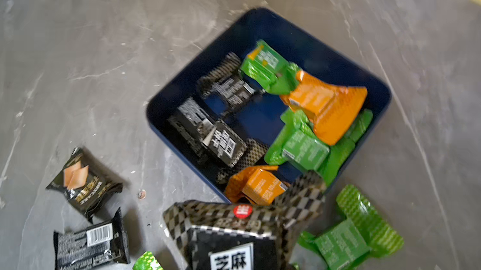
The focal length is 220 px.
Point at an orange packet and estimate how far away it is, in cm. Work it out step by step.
Location: (332, 108)
Opposite edges: (300, 83), (353, 120)
Size in pixels = sqrt((353 - 300)**2 + (120 - 83)**2) = 65 px
Physical size ~ 6.9 cm
Distance = focal length * physical size / size in pixels = 220 * 6.9 / 65 = 23.4 cm
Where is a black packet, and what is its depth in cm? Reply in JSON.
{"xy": [85, 249], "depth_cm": 21.5}
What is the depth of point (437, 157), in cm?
24.9
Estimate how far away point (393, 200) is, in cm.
23.6
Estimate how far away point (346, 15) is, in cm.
32.5
